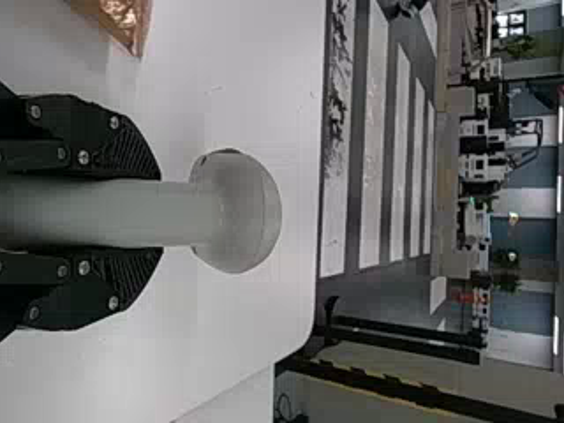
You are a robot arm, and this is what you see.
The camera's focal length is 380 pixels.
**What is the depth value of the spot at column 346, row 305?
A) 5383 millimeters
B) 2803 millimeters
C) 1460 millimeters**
B) 2803 millimeters

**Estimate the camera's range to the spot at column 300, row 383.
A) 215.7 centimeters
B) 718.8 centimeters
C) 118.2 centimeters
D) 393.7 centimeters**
A) 215.7 centimeters

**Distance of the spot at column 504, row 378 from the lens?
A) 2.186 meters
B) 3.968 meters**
A) 2.186 meters

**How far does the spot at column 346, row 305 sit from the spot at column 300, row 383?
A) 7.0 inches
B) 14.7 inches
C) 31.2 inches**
C) 31.2 inches

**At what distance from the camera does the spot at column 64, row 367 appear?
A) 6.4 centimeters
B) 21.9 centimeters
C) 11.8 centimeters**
B) 21.9 centimeters

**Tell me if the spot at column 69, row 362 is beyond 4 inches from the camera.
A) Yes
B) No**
A) Yes

